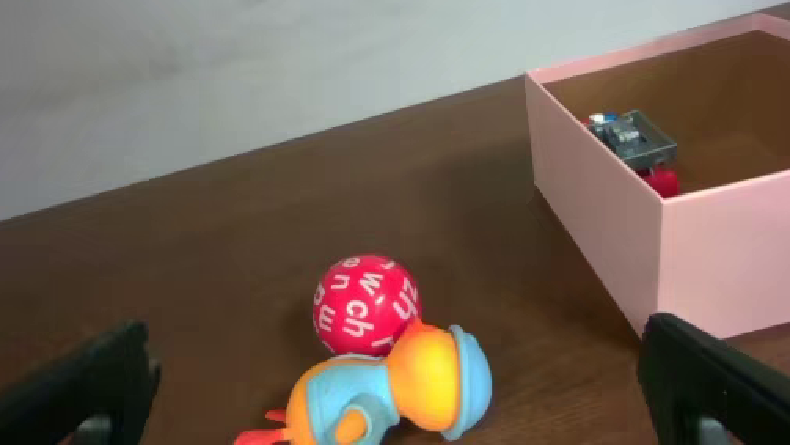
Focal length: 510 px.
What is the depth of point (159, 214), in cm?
54.4
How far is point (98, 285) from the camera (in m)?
0.454
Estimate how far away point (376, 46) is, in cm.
60.7
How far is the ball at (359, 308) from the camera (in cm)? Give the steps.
Physical span ≈ 6.2 cm
Endpoints: (327, 345), (400, 264)
Span in the image = √((400 - 327)² + (345 - 264)²) = 109 px
Depth = focal length × physical span / span in the image = 510 × 6.2 / 109 = 29.0 cm
